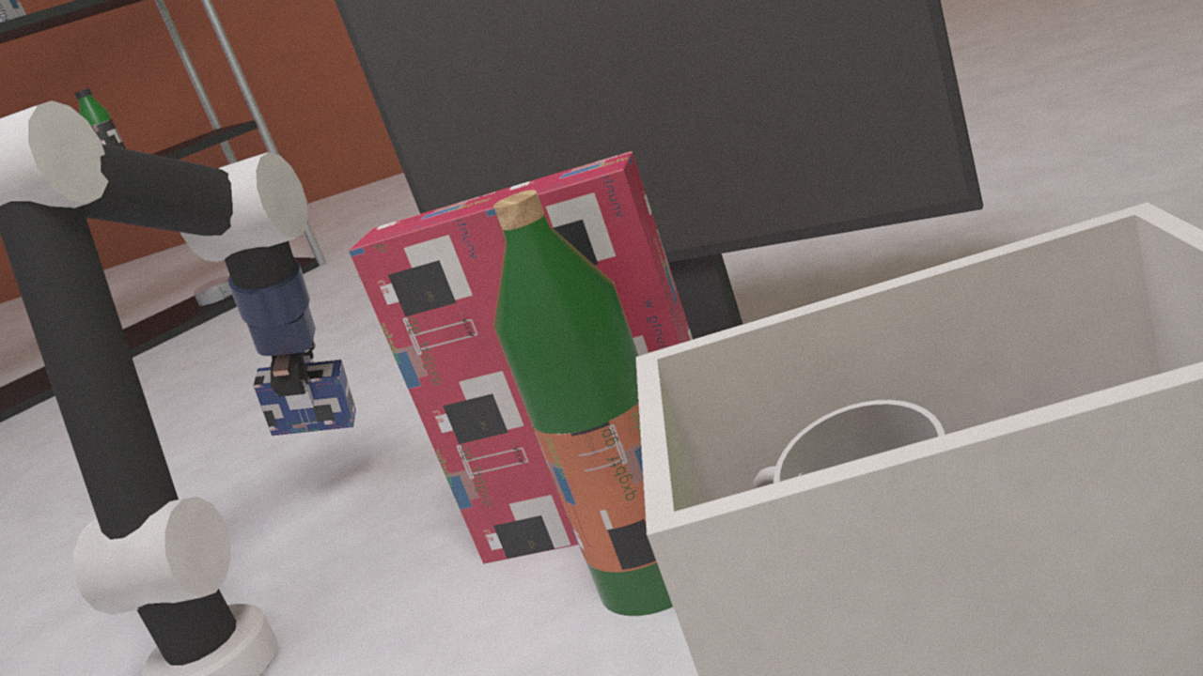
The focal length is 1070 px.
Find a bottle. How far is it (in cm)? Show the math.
Location: (580, 399)
Opposite edges: (515, 195), (660, 612)
Size in pixels = sqrt((660 - 515)^2 + (612 - 195)^2) = 441 px
True size: about 31.6 cm
Depth = focal length * true size / size in pixels = 1070 * 31.6 / 441 = 76.7 cm
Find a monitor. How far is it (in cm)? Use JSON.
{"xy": [690, 111], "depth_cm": 100.4}
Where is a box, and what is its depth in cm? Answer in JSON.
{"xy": [324, 395], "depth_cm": 110.6}
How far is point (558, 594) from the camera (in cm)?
84.0
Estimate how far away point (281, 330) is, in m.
1.035
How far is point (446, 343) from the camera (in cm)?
84.1
